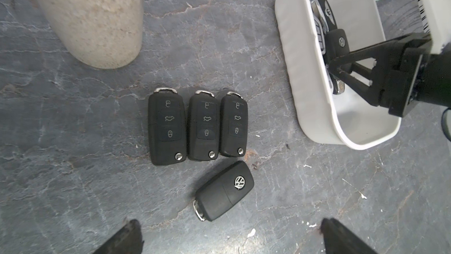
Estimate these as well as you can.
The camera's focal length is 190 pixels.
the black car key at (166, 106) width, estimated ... 3.3 centimetres
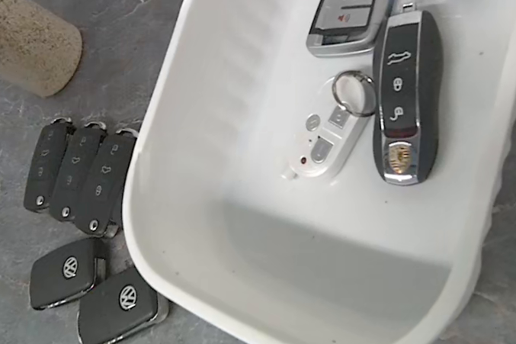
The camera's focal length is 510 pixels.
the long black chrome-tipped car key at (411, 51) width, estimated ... 2.6 centimetres
